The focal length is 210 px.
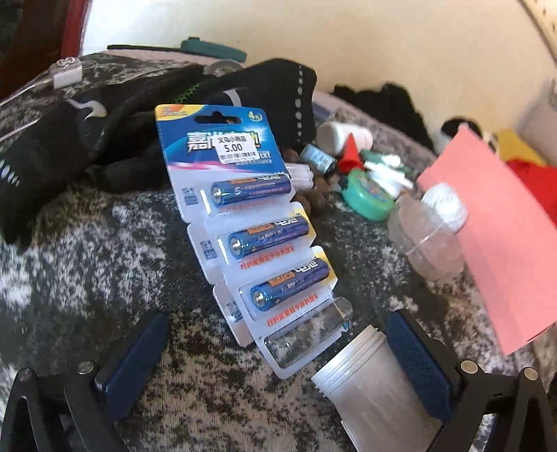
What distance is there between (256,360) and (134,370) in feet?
0.180

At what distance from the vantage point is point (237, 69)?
23.5 cm

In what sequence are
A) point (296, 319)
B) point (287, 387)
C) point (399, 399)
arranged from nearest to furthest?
1. point (399, 399)
2. point (287, 387)
3. point (296, 319)

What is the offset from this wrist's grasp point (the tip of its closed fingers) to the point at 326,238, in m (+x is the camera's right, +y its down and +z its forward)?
(0.037, -0.031, 0.048)

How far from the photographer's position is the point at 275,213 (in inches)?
5.54

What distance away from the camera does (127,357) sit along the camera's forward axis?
0.209ft

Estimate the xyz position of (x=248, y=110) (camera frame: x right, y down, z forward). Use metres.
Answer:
(-0.019, -0.085, 0.154)

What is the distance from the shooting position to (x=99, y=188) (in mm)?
123

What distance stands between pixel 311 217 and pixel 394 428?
153 mm

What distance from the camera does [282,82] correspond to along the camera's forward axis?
183 millimetres

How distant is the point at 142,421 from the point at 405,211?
0.859 ft

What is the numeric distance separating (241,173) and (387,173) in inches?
7.36

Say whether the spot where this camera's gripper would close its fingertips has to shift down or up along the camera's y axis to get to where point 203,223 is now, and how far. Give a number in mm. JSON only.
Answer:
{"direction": "up", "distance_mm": 39}

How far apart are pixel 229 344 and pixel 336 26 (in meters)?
0.734

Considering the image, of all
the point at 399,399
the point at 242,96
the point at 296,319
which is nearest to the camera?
the point at 399,399

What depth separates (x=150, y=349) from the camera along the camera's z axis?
0.079 metres

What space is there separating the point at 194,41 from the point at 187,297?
23.40 inches

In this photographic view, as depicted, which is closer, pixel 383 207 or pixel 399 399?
pixel 399 399

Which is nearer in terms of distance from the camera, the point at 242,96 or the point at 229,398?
the point at 229,398

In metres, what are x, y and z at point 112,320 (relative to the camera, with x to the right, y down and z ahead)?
(-0.071, 0.038, 0.085)

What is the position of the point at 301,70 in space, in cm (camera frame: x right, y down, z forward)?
(2.3, -15.2, 19.3)

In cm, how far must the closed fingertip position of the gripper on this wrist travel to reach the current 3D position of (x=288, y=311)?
1.1

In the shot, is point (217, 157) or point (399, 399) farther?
point (217, 157)

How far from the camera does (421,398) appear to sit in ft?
0.206

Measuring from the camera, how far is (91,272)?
93mm

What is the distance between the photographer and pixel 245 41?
1.664ft

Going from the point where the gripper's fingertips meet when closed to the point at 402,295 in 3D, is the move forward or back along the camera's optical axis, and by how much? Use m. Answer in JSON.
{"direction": "forward", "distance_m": 0.040}
